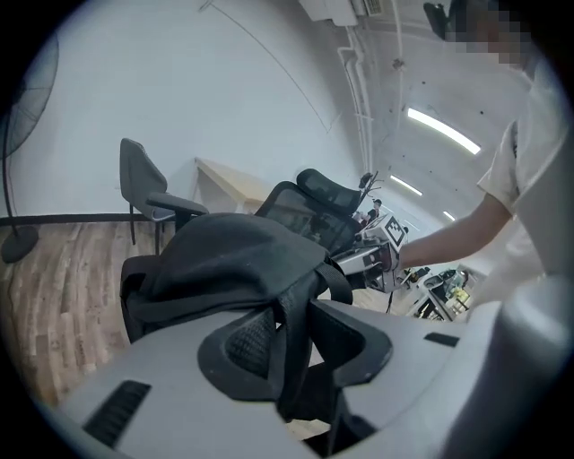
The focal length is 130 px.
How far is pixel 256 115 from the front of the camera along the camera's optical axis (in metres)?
1.237

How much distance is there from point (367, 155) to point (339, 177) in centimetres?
104.0

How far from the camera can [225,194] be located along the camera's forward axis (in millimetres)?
1608

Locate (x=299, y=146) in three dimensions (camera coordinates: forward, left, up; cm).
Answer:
(201.2, -17.2, 139.6)

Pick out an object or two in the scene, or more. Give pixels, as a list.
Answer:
- grey chair (143, 183)
- bag (224, 260)
- black strap (292, 306)
- desk (238, 183)

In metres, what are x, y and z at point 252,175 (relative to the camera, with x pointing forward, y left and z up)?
(1.737, 0.494, 0.765)

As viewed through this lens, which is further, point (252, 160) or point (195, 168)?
point (252, 160)

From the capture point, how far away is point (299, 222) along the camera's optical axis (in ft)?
2.085

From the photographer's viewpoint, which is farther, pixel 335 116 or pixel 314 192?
pixel 335 116

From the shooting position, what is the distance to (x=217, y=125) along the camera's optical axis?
104.5cm

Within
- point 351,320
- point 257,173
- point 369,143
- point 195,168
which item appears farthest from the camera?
point 369,143

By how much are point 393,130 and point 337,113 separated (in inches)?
75.15

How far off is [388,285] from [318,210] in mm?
470

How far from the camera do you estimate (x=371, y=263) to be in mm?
220

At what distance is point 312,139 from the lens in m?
2.111

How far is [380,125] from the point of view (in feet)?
8.552

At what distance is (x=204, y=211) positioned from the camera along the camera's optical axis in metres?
0.503

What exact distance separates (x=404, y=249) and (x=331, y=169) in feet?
11.566
